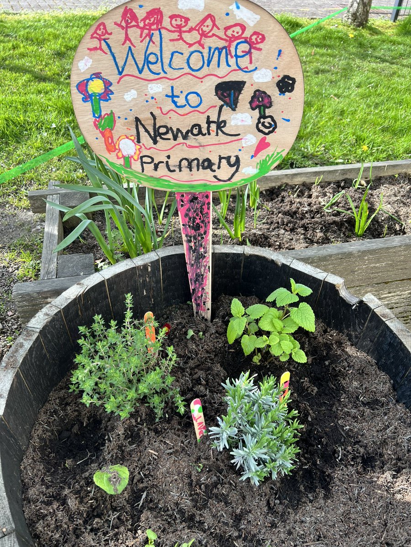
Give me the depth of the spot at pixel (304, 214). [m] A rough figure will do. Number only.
1.73

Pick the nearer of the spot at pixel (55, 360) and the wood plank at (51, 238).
spot at pixel (55, 360)

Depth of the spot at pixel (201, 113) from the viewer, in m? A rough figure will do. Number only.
1.00

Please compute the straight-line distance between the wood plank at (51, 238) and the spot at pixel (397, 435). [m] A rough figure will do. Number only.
0.95

